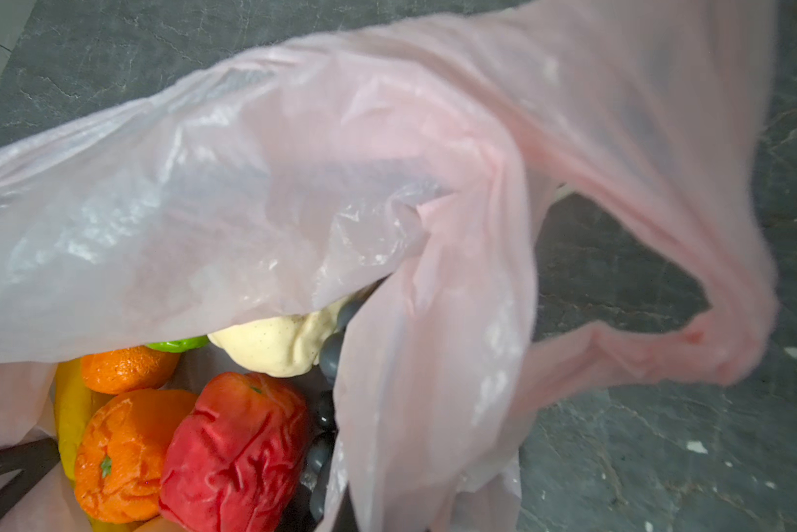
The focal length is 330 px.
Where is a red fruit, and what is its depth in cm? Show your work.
Pixel: (232, 469)
Opposite edges: (174, 435), (299, 478)
Apparent size = √((299 − 174)² + (478 − 435)²) = 132 px
Real size ≈ 5.9 cm
Distance from the camera = focal length × real size ÷ apparent size = 330 × 5.9 ÷ 132 = 14.8 cm
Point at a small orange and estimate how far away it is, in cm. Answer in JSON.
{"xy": [117, 371], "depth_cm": 19.1}
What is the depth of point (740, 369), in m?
0.14
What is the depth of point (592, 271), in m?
0.16
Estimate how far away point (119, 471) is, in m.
0.17
